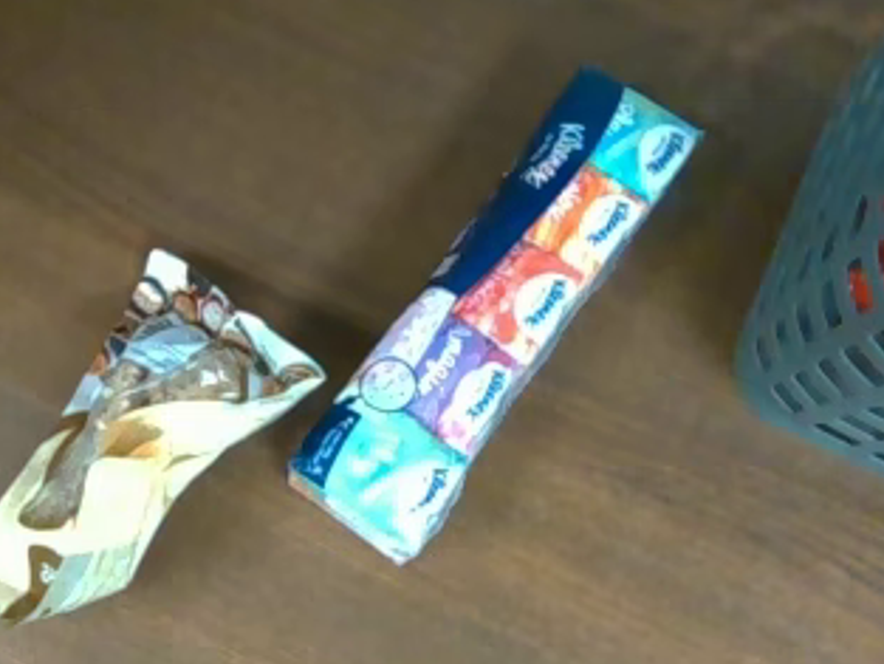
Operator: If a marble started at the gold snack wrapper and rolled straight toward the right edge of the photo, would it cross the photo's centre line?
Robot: yes
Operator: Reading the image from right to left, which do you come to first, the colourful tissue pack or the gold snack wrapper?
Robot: the colourful tissue pack
